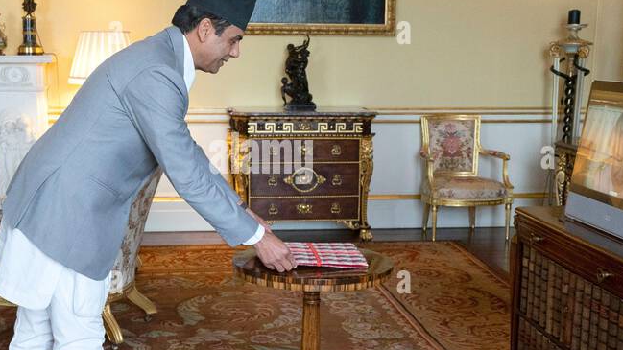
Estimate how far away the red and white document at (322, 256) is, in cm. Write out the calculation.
Opposite edges: (290, 253), (365, 256)
Physical span ≈ 25.9 cm
Span in the image = √((365 - 290)² + (256 - 253)²) = 75 px
Focal length ≈ 840 px
Depth = focal length × physical span / span in the image = 840 × 25.9 / 75 = 290.1 cm
